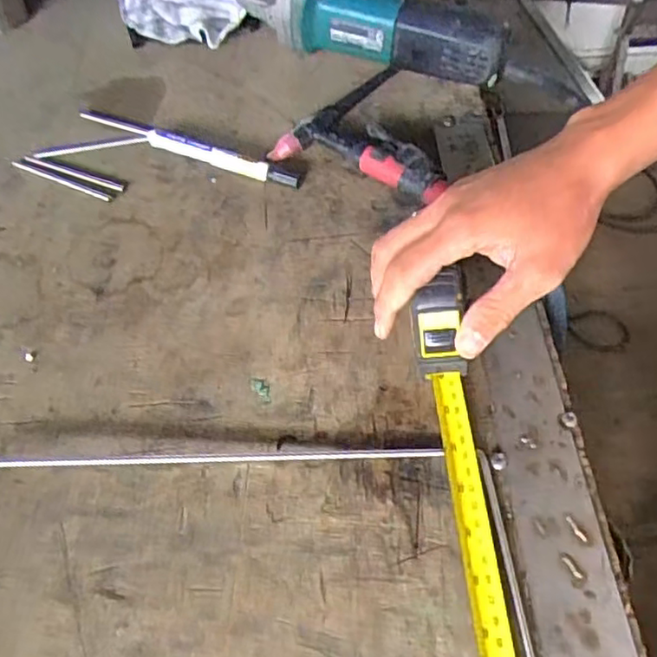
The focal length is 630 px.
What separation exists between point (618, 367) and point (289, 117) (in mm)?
1016

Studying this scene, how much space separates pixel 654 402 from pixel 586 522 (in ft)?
3.510

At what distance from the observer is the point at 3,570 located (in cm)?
33.5

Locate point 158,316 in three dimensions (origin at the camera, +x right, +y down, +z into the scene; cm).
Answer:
(-11.9, -0.8, 43.8)

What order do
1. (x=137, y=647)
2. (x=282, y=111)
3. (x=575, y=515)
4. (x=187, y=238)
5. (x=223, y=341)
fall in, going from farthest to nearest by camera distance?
(x=282, y=111), (x=187, y=238), (x=223, y=341), (x=575, y=515), (x=137, y=647)

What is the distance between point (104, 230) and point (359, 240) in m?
0.198

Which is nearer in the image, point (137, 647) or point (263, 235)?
point (137, 647)

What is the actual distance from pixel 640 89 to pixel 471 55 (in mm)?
253

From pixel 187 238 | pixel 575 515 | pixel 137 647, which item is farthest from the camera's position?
pixel 187 238

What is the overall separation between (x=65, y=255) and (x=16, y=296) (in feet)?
0.159

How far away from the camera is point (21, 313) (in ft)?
1.424

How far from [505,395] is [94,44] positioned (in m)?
0.552

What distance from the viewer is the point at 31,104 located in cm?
58.1

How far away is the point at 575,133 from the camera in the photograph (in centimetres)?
35.5

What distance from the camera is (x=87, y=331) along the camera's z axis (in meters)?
0.427

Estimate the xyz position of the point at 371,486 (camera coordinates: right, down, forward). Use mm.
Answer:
(25, 92, 364)

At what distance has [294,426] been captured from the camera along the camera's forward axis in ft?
1.269

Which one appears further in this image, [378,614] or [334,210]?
[334,210]

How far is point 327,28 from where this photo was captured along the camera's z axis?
59.2 centimetres

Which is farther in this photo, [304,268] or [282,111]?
[282,111]

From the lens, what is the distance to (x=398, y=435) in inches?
15.11

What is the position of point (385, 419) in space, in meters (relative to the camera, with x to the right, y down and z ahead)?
(0.035, 0.057, 0.391)

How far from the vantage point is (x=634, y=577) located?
1.044m
